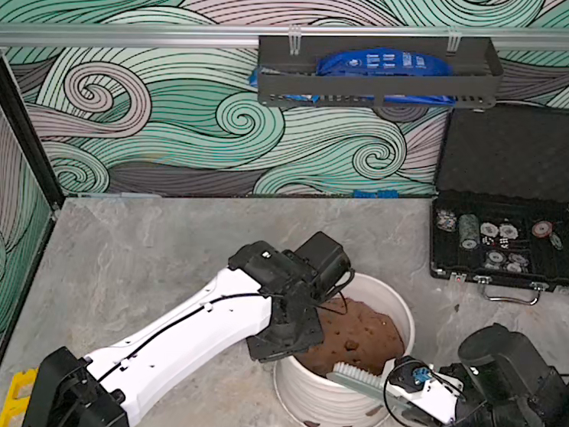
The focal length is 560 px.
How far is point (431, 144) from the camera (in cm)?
117.7
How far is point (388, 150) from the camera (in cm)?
119.4
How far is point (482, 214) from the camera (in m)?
1.17
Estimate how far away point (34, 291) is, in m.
1.07
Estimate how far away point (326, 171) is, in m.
1.24
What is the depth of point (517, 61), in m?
1.03
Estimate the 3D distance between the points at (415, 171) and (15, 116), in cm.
82.1
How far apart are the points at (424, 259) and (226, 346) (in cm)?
66.3
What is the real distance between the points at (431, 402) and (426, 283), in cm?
50.4
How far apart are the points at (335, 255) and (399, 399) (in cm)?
17.9
